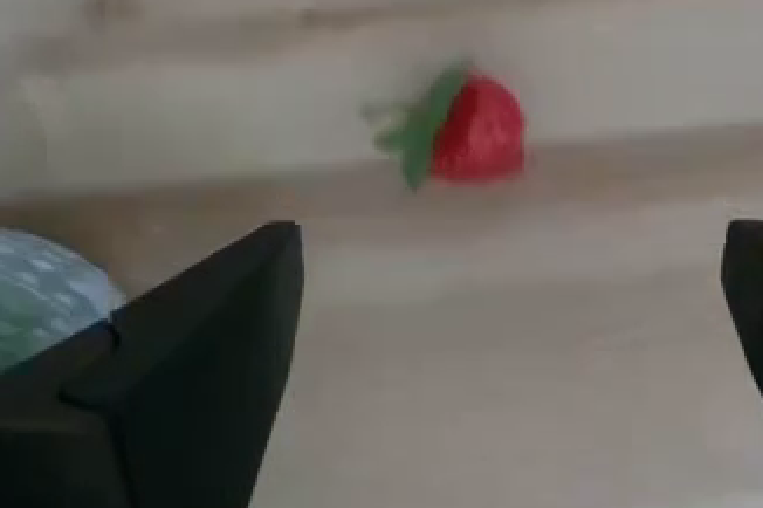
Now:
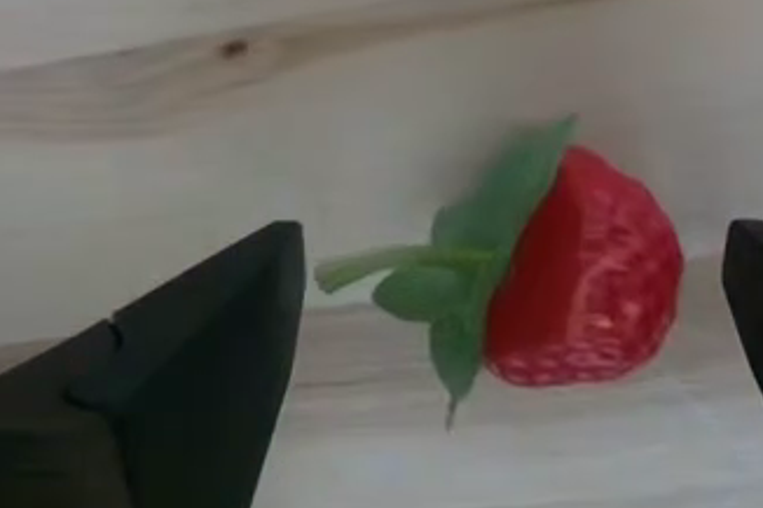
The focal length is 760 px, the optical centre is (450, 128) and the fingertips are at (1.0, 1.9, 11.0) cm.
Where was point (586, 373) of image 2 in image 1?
[480, 168]
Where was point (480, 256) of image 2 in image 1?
[428, 121]
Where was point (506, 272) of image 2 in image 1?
[445, 121]
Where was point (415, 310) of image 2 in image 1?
[395, 147]
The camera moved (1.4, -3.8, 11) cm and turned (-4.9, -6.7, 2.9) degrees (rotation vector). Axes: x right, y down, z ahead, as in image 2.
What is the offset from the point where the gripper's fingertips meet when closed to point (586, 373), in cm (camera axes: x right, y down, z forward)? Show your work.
Match in image 1: (480, 168)
Lens distortion: small
Corrected for the turn = (480, 168) rotated by (4.9, 6.7, -2.9) degrees = (570, 99)
Parallax in y = 99 − 373 = -274 px
Pixels from centre = 99 − 128 = -29 px
Depth = (focal length × move down − pixels from centre × move ahead) ÷ parallax = (760 × (-3.8) − (-29) × 11) ÷ (-274) = (-2888 − (-319)) ÷ (-274) = -2569 ÷ (-274) = 9.4 cm
Right of the camera = (x − centre x) × depth ÷ focal length = (586 − 450) × 9.4 ÷ 760 = 1.7 cm
Down from the camera = (y − centre y) × depth ÷ focal length = (373 − 128) × 9.4 ÷ 760 = 3.0 cm
Offset = (right, down, depth) − fingertips = (1.7, 3.0, 9.4) − (1.0, 1.9, 11.0) = (0.7, 1.1, -1.6) cm
Would the fingertips close on that exact spot? yes
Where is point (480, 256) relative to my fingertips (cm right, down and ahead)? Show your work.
Match in image 1: (428, 121)
Lens distortion: small
Corrected for the turn = (428, 121) rotated by (4.9, 6.7, -2.9) degrees = (515, 54)
Parallax in y = 54 − 256 = -202 px
Pixels from centre = 54 − 128 = -74 px
Depth = (focal length × move down − pixels from centre × move ahead) ÷ parallax = (760 × (-3.8) − (-74) × 11) ÷ (-202) = (-2888 − (-814)) ÷ (-202) = -2074 ÷ (-202) = 10.3 cm
Right of the camera = (x − centre x) × depth ÷ focal length = (480 − 450) × 10.3 ÷ 760 = 0.4 cm
Down from the camera = (y − centre y) × depth ÷ focal length = (256 − 128) × 10.3 ÷ 760 = 1.7 cm
Offset = (right, down, depth) − fingertips = (0.4, 1.7, 10.3) − (1.0, 1.9, 11.0) = (-0.6, -0.2, -0.7) cm
Would the fingertips close on that exact spot? yes
